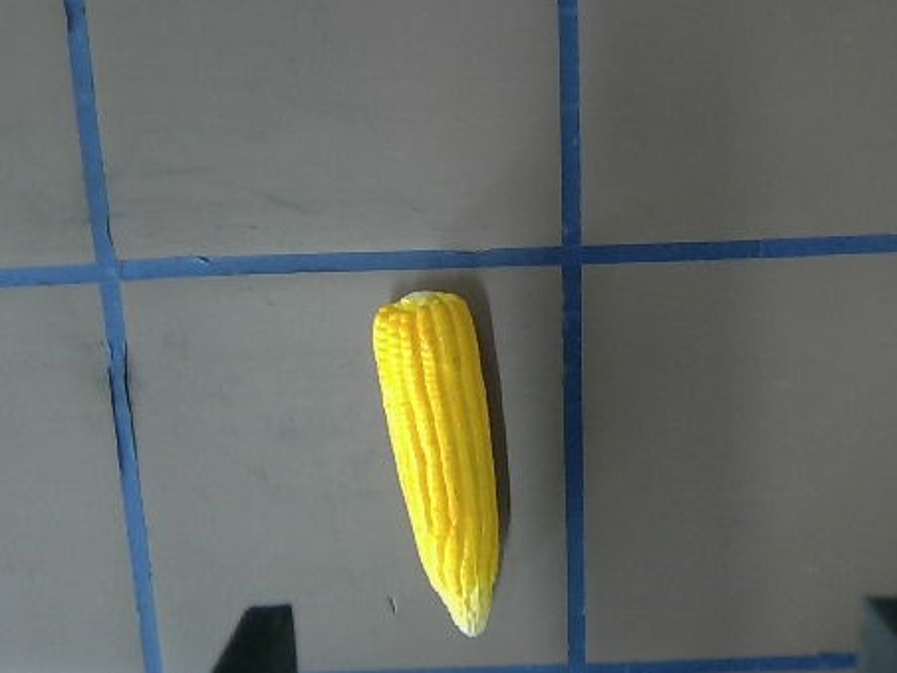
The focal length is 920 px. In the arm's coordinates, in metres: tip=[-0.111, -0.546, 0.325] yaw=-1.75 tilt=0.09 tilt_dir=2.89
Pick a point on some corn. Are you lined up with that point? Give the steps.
Corn: pixel (423, 334)
Going straight down, the gripper lands at: (525, 285)
Offset right in the image ≈ -0.049 m
Offset up in the image ≈ -0.015 m
Image right, in the arm's axes = (cos(yaw), sin(yaw)) = (cos(-1.75), sin(-1.75)) = (-0.178, -0.984)
Image up, in the arm's axes = (-sin(yaw), cos(yaw)) = (0.984, -0.178)
Move = offset right × image right + offset up × image up = -0.049 × (-0.178, -0.984) + (-0.015) × (0.984, -0.178) = (-0.006, 0.051) m
Goal = tip + move = (-0.111, -0.546) + (-0.006, 0.051) = (-0.117, -0.495) m
Distance to move = √((-0.006)² + 0.051²) = 0.051 m
Lined up (within 0.02 m)? 0.051 ≥ 0.02, so no
